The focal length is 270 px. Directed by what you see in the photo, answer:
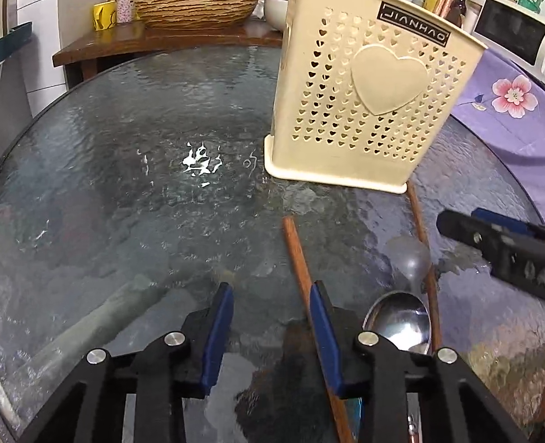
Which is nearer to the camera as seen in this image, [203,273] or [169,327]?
[169,327]

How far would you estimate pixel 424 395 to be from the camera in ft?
0.20

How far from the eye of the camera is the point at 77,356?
0.10 m

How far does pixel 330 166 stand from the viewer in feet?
0.69

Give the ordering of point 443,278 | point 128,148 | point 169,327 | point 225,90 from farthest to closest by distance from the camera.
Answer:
point 225,90 > point 128,148 > point 443,278 > point 169,327

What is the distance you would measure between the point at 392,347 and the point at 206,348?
5.9 centimetres

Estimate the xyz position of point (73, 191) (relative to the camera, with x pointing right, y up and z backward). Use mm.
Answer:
(-159, 24, -172)

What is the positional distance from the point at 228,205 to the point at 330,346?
0.13 metres

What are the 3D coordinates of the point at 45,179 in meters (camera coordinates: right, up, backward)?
(-0.202, 0.037, -0.174)

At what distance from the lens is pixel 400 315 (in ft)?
0.41

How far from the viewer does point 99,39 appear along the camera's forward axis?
51.0 centimetres

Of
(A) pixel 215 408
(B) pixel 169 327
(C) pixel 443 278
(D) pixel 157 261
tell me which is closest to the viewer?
(A) pixel 215 408

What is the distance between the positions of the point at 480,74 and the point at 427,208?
2.622ft

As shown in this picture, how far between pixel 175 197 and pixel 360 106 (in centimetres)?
14.5

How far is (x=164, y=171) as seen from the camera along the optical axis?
0.20m

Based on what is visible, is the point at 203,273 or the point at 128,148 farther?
the point at 128,148

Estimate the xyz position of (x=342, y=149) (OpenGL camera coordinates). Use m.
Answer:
(0.053, 0.055, -0.195)

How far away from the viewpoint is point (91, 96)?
0.28 metres

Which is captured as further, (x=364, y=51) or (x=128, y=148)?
(x=128, y=148)

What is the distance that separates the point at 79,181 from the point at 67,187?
1.2cm

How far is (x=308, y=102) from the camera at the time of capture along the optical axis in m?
0.16

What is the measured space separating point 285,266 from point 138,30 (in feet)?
2.64

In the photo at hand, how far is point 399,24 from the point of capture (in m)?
0.12
